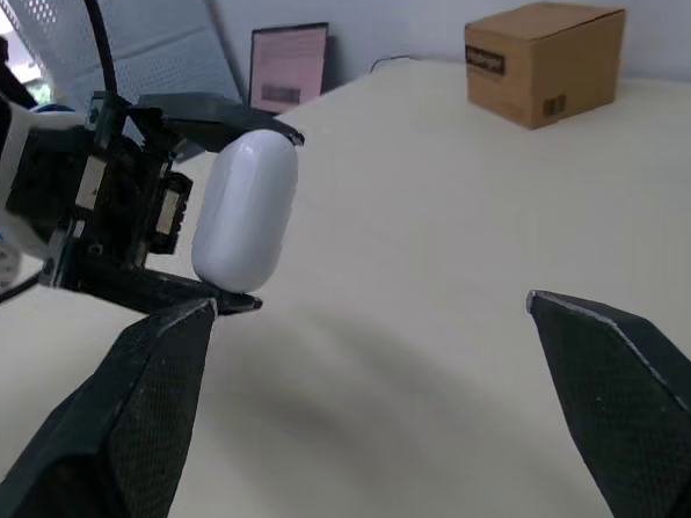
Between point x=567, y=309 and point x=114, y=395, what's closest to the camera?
Point x=114, y=395
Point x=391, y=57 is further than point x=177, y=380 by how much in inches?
33 inches
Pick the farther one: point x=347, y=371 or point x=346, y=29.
Point x=346, y=29
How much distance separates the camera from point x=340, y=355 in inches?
12 inches
